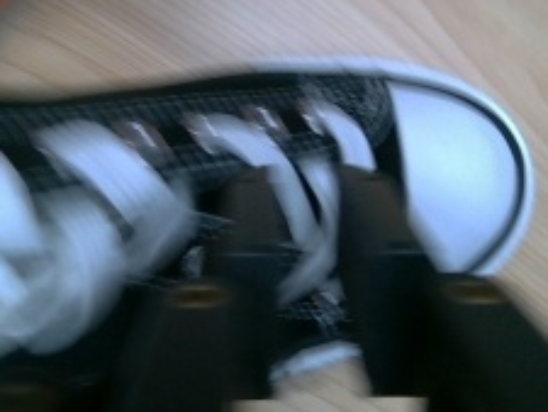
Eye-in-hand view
[INFO] depth separation the spot at pixel (422, 318) to the spot at pixel (471, 10): 0.126 m
[INFO] farther target (the spot at pixel (427, 313), the spot at pixel (507, 276)): the spot at pixel (507, 276)
[INFO] which nearer the spot at pixel (351, 79) or the spot at pixel (84, 308): the spot at pixel (84, 308)
[INFO] the spot at pixel (66, 45) range from camera: 0.170 m
